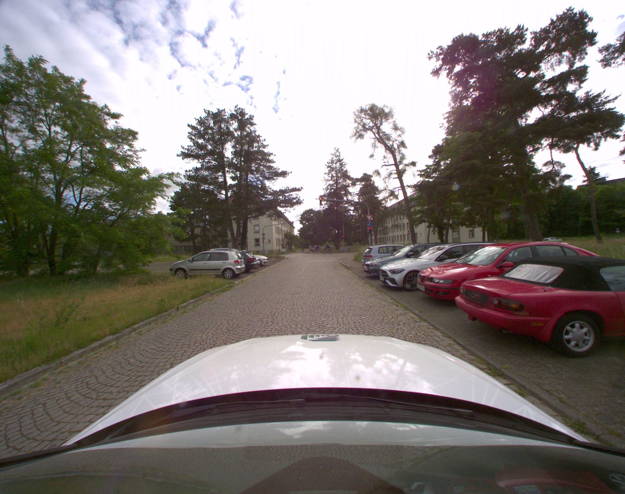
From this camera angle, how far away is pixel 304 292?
7.76 metres

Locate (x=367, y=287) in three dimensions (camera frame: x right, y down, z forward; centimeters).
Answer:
(192, 157, 896)

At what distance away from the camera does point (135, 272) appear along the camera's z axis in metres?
11.5

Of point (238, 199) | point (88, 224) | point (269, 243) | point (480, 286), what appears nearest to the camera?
point (480, 286)

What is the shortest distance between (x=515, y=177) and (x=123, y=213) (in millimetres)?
19752

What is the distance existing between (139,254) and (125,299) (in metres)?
3.45

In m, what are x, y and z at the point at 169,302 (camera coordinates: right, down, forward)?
(-4.03, 1.53, 6.38)

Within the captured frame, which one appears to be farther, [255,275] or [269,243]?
[269,243]

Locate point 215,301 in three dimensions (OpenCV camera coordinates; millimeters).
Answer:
(-3115, 1693, 7186)

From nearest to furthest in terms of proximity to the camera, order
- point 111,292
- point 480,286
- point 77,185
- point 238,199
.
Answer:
point 480,286
point 111,292
point 77,185
point 238,199

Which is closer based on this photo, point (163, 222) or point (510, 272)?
point (510, 272)

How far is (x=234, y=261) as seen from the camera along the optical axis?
12.3 meters

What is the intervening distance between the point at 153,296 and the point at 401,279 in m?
8.08

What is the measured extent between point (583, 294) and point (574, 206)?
11370cm

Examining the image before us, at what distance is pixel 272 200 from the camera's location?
93.6 feet

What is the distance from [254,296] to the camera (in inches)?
297

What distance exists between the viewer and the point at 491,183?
1259 centimetres

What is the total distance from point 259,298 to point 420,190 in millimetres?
11775

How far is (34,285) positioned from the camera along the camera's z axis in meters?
8.97

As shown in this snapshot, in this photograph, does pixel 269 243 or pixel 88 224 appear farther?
pixel 269 243

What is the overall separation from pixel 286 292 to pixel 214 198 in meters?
30.0

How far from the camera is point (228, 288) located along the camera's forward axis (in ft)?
31.8

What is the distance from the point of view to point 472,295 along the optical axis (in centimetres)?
392
